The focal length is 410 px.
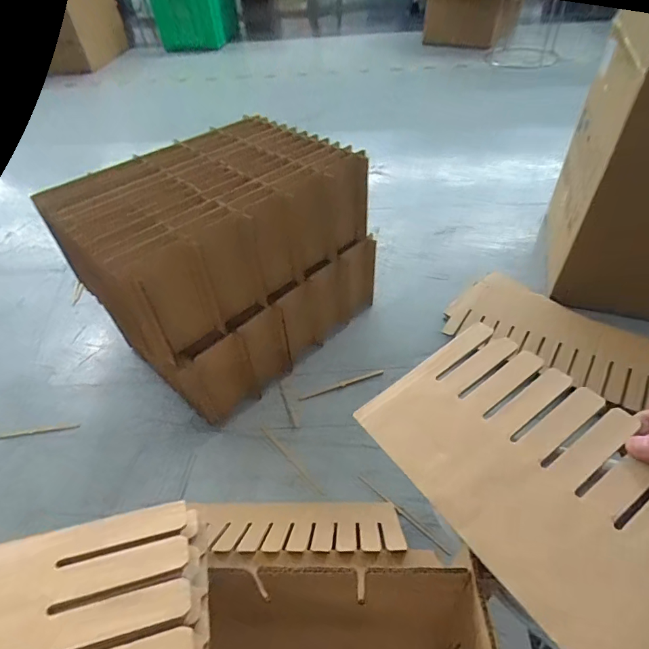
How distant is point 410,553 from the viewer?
47.3 centimetres

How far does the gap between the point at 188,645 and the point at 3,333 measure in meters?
0.99

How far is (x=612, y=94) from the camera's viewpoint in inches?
31.19

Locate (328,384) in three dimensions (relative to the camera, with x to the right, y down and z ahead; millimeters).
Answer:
(9, 118, 814)

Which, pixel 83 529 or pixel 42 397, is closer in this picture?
pixel 83 529

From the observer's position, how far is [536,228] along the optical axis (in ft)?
3.72

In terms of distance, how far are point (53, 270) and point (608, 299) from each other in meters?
1.34

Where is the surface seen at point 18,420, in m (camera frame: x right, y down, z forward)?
(-0.591, 0.185, 0.800)

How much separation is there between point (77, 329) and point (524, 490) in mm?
984

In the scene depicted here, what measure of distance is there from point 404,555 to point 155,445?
482 mm

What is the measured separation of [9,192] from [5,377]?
112.3cm

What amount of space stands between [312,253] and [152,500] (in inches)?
19.56

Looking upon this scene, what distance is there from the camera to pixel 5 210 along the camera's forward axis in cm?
146.3

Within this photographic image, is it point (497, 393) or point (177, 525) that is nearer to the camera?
point (177, 525)

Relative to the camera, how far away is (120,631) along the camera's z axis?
0.856ft

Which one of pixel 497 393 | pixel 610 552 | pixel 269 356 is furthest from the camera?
pixel 269 356

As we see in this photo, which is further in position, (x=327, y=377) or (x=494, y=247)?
(x=494, y=247)

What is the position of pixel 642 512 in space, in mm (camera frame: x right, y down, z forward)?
(228, 135, 297)

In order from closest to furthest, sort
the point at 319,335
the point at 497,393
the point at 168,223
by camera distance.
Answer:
the point at 497,393, the point at 168,223, the point at 319,335

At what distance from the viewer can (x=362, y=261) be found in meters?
0.87

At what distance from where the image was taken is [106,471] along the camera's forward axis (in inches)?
27.64

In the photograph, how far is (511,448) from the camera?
1.146 ft

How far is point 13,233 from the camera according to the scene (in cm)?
132.1
